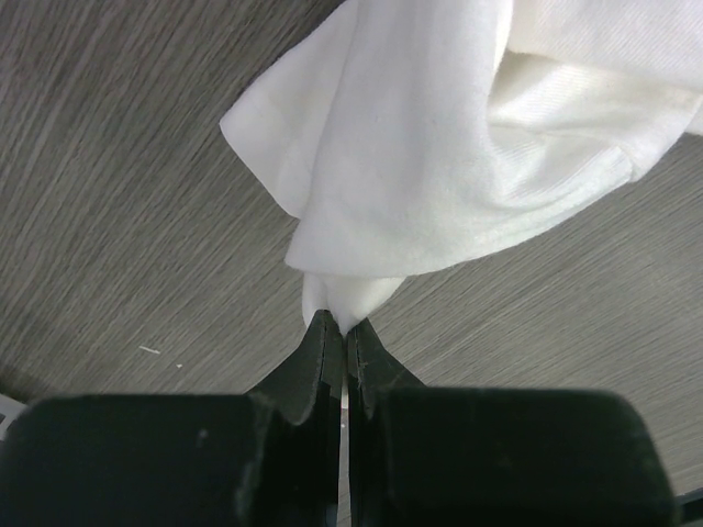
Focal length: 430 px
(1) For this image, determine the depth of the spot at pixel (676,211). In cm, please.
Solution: 17.3
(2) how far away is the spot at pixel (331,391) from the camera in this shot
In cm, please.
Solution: 8.0
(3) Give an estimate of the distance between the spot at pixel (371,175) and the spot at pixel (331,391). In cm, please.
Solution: 5.9
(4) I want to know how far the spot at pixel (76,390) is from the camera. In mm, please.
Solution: 250
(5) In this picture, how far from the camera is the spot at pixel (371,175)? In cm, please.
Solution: 11.4
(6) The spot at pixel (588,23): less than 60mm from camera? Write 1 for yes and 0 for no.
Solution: 0
